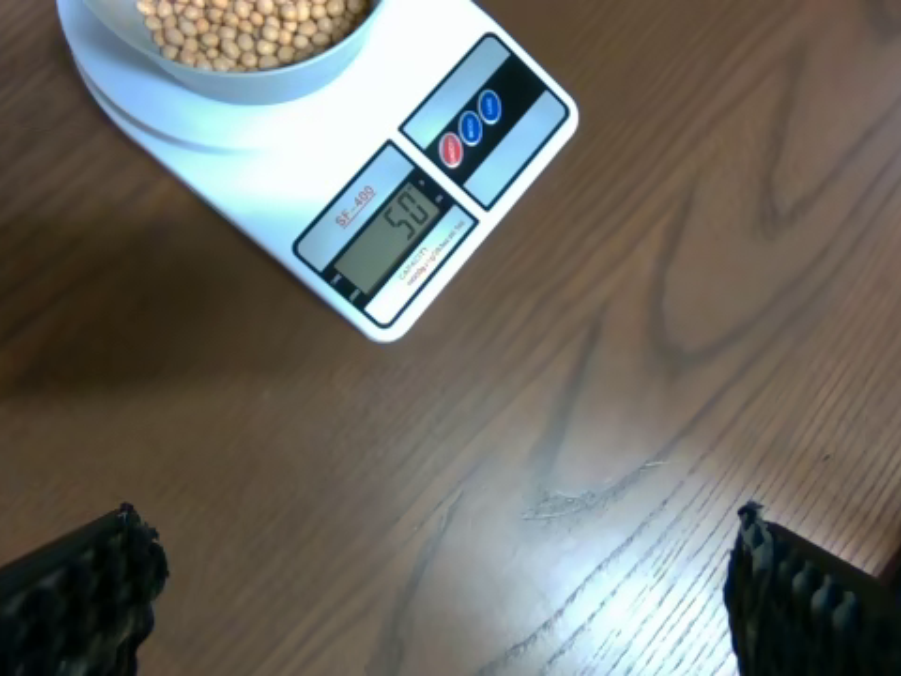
finger alignment to the bowl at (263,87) - left 6.8 cm, up 5.7 cm
tip-to-scale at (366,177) offset - left 3.6 cm, up 1.7 cm, forward 20.5 cm
the bowl along-axis offset from the jaw tips - 16.9 cm
